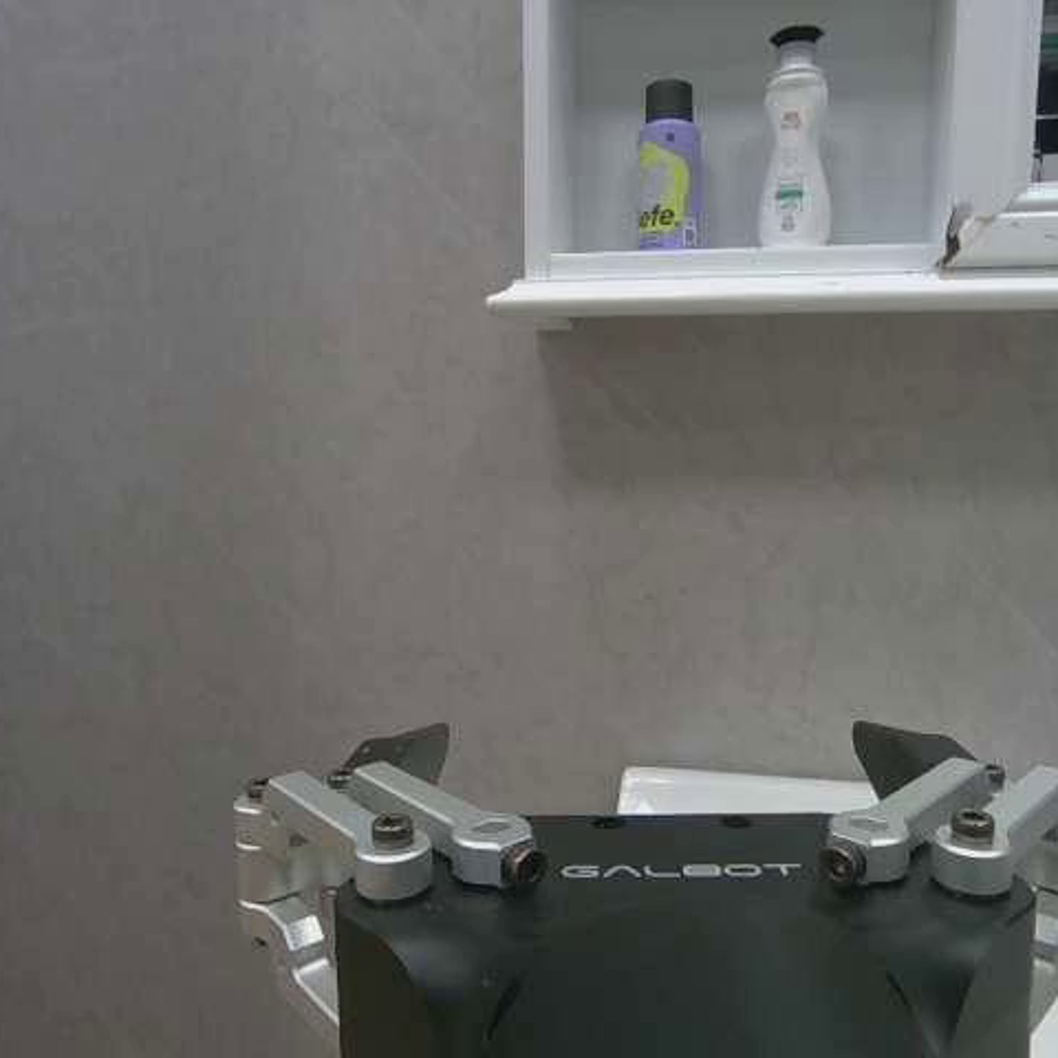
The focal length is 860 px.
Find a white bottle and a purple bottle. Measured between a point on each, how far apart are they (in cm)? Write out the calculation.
White bottle: pixel (796, 89), depth: about 56.2 cm
Purple bottle: pixel (671, 142), depth: about 60.1 cm
Gap in the image plane: about 8.2 cm
Depth gap = 60.1 - 56.2 = 3.9 cm
Straight-line distance = sqrt(gap in the image plane^2 + depth gap^2) = sqrt(8.2^2 + 3.9^2) = 9.1 cm
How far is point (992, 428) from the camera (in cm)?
64.2
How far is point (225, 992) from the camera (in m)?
0.844
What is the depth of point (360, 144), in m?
0.698
